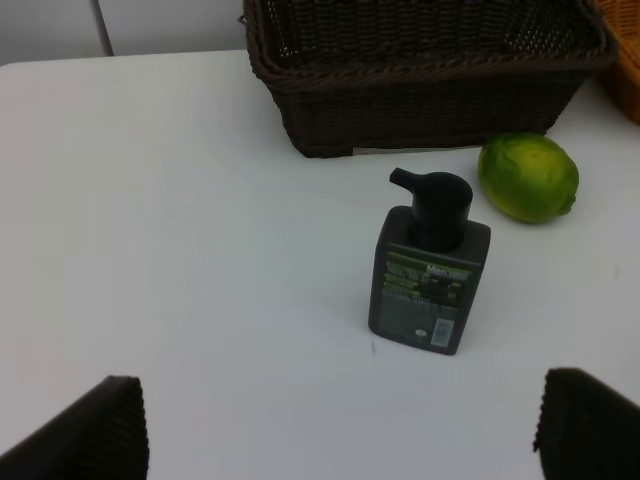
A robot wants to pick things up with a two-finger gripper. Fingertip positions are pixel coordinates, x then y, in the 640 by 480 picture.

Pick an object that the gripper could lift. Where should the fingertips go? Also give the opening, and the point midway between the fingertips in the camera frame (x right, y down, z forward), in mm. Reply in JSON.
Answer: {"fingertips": [[371, 232], [484, 208]], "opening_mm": 71, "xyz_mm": [60, -14, 356]}

